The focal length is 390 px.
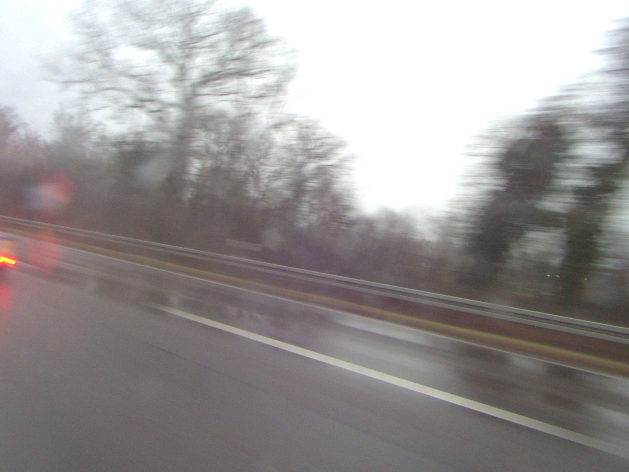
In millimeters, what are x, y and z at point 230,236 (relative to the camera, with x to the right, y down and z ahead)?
(-6588, 54, 30676)

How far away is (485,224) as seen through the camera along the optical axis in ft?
87.9

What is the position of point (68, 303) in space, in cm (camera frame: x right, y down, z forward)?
(-415, 109, 660)

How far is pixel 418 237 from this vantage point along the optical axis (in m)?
60.2

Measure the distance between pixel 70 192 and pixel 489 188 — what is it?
140 ft

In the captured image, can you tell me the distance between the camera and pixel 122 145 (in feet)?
99.6

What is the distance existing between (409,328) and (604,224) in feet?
45.9

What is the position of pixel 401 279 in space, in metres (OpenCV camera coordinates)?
(3.67, 1.77, 16.10)

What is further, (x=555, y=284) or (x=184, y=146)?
(x=184, y=146)

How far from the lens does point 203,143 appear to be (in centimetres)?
3688

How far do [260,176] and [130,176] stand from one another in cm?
1109

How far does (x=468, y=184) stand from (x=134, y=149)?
2628cm

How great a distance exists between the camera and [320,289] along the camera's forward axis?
16917 millimetres

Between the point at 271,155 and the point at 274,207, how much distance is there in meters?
12.2

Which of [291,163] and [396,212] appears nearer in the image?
[291,163]

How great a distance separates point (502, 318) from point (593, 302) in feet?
45.1

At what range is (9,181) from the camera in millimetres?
7012

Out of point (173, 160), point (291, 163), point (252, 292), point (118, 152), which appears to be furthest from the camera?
point (291, 163)

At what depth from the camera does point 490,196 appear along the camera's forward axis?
28.1 meters

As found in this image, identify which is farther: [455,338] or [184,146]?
[184,146]

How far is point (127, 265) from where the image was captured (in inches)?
559

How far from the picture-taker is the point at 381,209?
5659cm

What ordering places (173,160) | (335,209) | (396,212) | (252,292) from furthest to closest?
(396,212) > (335,209) > (173,160) > (252,292)
